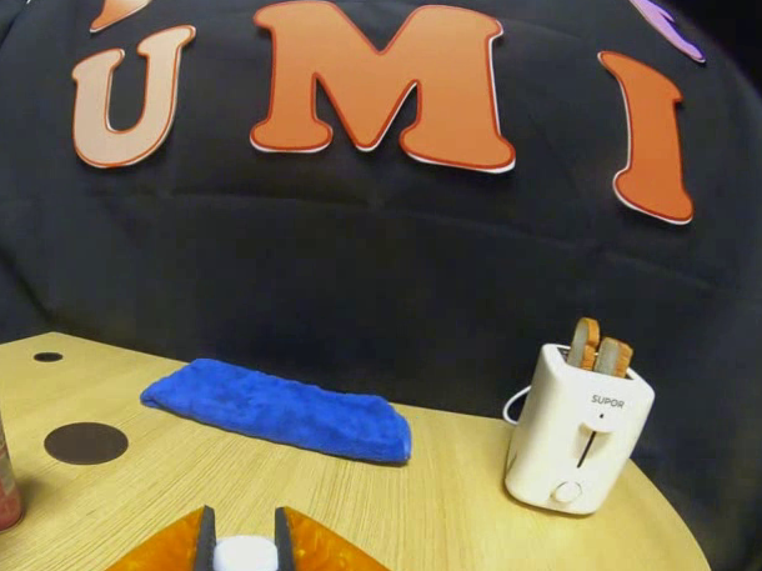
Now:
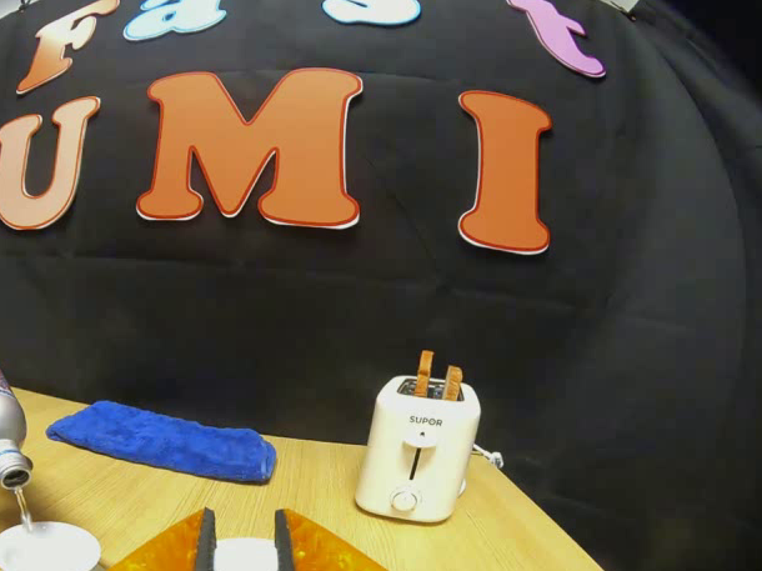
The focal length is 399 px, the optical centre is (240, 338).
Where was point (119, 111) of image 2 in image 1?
[218, 41]
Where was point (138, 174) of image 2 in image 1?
[248, 104]
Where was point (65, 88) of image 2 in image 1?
[148, 21]
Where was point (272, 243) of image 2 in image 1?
[413, 184]
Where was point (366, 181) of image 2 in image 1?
[519, 125]
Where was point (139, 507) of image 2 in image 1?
[270, 493]
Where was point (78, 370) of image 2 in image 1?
[175, 322]
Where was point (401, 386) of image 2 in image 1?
[563, 358]
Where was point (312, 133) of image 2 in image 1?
[456, 68]
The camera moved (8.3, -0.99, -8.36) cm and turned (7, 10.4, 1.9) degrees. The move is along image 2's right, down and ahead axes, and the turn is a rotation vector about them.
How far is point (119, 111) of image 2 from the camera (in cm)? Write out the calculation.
Same point in image 1: (218, 41)
Lens distortion: too large to triangulate
Depth ~ 58.4 cm
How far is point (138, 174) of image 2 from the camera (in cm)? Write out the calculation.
Same point in image 1: (248, 104)
Lens distortion: too large to triangulate
Depth ~ 59.8 cm
